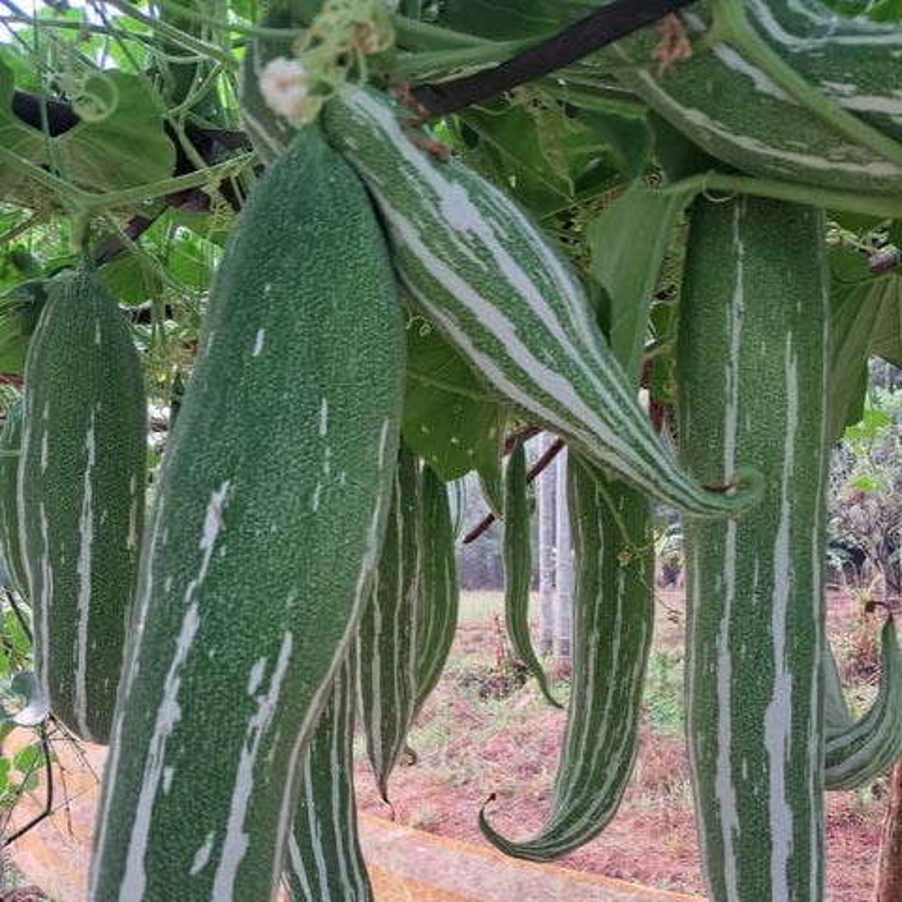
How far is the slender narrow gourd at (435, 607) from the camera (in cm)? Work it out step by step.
Edges: (427, 465), (418, 715)
Physical span ~ 18.6 cm
Span in the image = sqrt((427 - 418)**2 + (715 - 465)**2) = 250 px
Focal length ~ 1190 px
Distance from the camera = focal length * physical span / span in the image = 1190 * 18.6 / 250 = 88.5 cm
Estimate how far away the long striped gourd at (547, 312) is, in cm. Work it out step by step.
Edges: (331, 99), (706, 515)
Physical span ~ 16.9 cm
Span in the image = sqrt((706 - 331)**2 + (515 - 99)**2) = 560 px
Distance from the camera = focal length * physical span / span in the image = 1190 * 16.9 / 560 = 35.9 cm
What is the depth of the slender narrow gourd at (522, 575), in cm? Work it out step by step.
Edges: (515, 442), (551, 704)
Physical span ~ 19.8 cm
Span in the image = sqrt((551 - 515)**2 + (704 - 442)**2) = 264 px
Distance from the camera = focal length * physical span / span in the image = 1190 * 19.8 / 264 = 89.2 cm
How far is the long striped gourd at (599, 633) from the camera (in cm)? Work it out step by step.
Edges: (629, 487), (535, 862)
Physical span ~ 23.6 cm
Span in the image = sqrt((629 - 535)**2 + (862 - 487)**2) = 387 px
Distance from the camera = focal length * physical span / span in the image = 1190 * 23.6 / 387 = 72.6 cm
